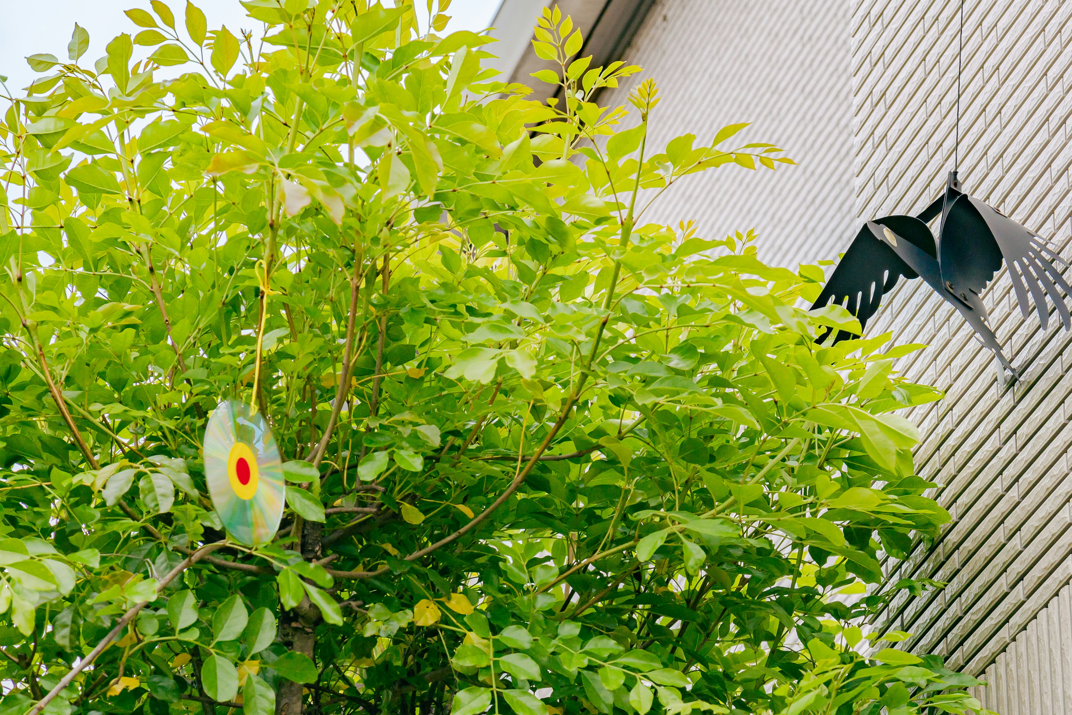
Operator: Distance from the hanging cd disc at (243, 473) to the point at (508, 431)?
Robot: ~0.42 m
Operator: As seen in the photo, which lies farther from the camera: the point at (508, 431) or the yellow string at (261, 331)?
Robot: The point at (508, 431)
Operator: Depth estimate for the hanging cd disc, please.
Robot: ~1.07 m
Operator: What distance separates the point at (953, 39) from the camera?
Robot: ~2.00 m
